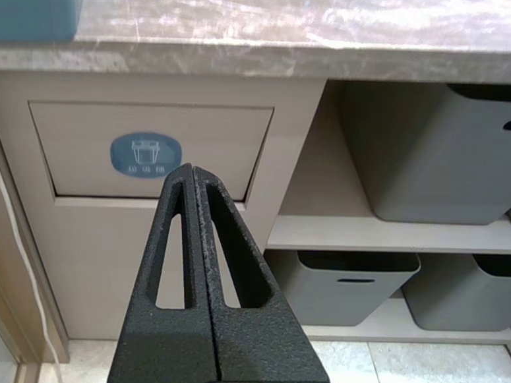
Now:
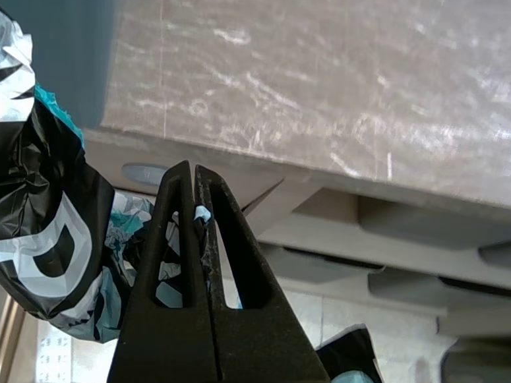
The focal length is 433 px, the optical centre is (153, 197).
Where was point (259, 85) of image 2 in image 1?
[222, 3]
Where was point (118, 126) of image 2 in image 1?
[92, 37]
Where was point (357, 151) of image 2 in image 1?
[332, 30]
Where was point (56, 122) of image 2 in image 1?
moved
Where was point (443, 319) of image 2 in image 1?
out of view
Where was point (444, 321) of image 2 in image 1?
out of view
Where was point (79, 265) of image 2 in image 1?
out of view
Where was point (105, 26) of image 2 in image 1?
out of view
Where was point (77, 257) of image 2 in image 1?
out of view
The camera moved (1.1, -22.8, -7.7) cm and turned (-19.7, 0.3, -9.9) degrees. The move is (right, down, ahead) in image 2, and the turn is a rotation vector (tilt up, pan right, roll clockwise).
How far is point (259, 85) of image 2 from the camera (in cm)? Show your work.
In image 1: (222, 3)
Lens distortion: small
Without the rotation = (222, 3) rotated by (19.7, -0.3, 9.9) degrees = (293, -197)
Parallax in y = -197 − 85 = -282 px
Pixels from centre = -197 − 197 = -394 px
Depth = (focal length × move down − pixels from centre × move ahead) / parallax = (433 × (-22.8) − (-394) × (-7.7)) / (-282) = (-9872.4 − 3033.8) / (-282) = -12906.2 / (-282) = 45.8 cm
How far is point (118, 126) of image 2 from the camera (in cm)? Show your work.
In image 1: (92, 37)
Lens distortion: small
Without the rotation = (92, 37) rotated by (19.7, -0.3, 9.9) degrees = (125, -177)
Parallax in y = -177 − 126 = -303 px
Pixels from centre = -177 − 197 = -374 px
Depth = (focal length × move down − pixels from centre × move ahead) / parallax = (433 × (-22.8) − (-374) × (-7.7)) / (-303) = (-9872.4 − 2879.8) / (-303) = -12752.2 / (-303) = 42.1 cm
